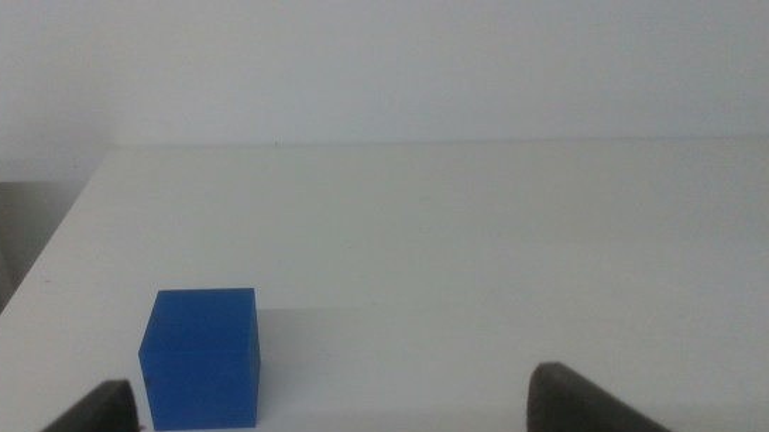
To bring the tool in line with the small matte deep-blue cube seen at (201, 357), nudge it left.
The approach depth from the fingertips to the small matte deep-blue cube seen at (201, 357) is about 162 millimetres.
